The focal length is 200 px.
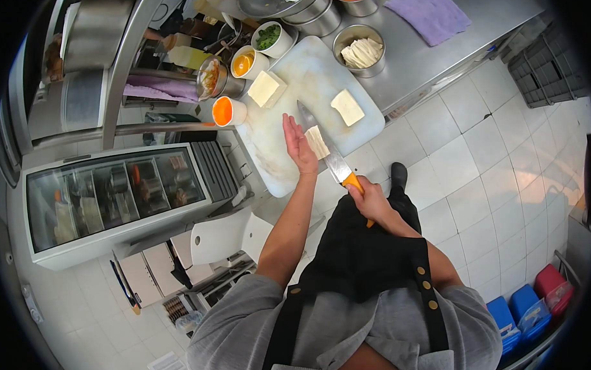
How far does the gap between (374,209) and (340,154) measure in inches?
6.33

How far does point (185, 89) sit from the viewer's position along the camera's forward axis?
23.10 inches

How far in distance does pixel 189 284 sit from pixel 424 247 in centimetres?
127.4

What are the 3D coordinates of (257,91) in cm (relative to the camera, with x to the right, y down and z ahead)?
(-10.6, -25.9, 50.4)

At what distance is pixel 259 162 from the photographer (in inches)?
24.07

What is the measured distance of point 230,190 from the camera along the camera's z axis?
1.57m

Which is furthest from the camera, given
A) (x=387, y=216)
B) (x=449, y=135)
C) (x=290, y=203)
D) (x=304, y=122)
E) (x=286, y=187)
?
(x=449, y=135)

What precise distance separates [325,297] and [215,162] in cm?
152.0

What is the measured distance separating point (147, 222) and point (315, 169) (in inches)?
48.24

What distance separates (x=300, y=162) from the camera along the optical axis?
45.4cm

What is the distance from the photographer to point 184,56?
0.46 meters

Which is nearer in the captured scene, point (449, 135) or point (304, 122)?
point (304, 122)

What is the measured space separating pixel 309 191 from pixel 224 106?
1.340 feet

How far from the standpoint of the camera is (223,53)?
534 mm

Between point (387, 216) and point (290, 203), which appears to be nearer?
point (387, 216)

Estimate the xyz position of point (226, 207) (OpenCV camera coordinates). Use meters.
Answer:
(-0.664, 0.220, 1.829)

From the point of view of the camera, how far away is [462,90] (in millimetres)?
803

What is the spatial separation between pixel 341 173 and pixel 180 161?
1.41 metres

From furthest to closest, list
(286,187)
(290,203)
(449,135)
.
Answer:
(449,135) > (286,187) > (290,203)

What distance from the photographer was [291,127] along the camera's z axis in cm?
48.5

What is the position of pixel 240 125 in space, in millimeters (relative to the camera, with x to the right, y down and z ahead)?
(-184, -196, 624)

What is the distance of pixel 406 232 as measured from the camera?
369 mm

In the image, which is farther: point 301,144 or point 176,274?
point 176,274
